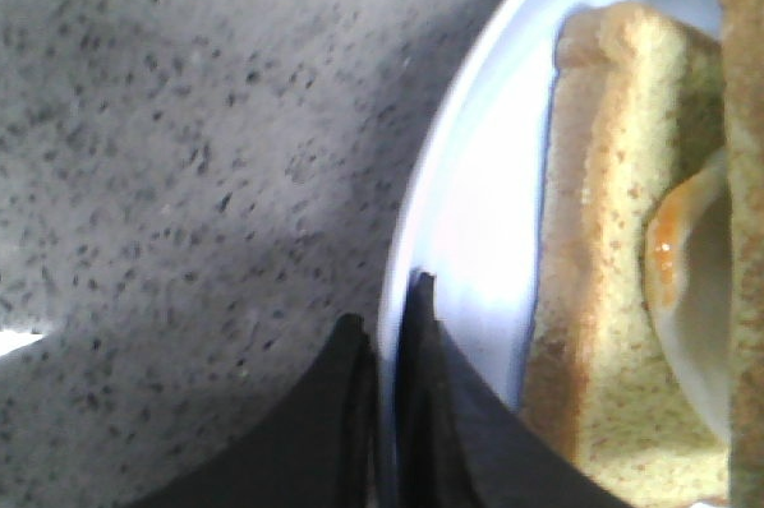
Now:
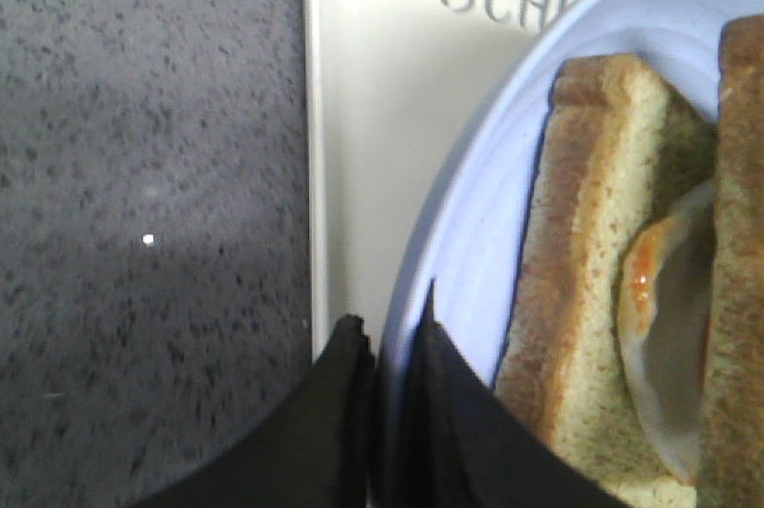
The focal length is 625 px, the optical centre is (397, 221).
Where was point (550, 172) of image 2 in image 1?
moved
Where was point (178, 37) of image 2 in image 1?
out of view
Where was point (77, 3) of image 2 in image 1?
out of view
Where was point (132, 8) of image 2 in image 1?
out of view
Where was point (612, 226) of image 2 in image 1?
moved
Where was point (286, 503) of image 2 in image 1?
on the gripper
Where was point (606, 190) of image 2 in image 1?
moved
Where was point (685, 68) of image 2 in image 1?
out of view
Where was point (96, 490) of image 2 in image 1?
out of view
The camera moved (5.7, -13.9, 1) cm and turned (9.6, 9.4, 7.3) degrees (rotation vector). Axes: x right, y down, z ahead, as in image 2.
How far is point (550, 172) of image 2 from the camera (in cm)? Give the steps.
Match in image 1: it moved, so can't triangulate
Estimated depth ≈ 17.2 cm
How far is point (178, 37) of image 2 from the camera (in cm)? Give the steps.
Match in image 1: out of view, so can't triangulate
Estimated depth ≈ 19.6 cm
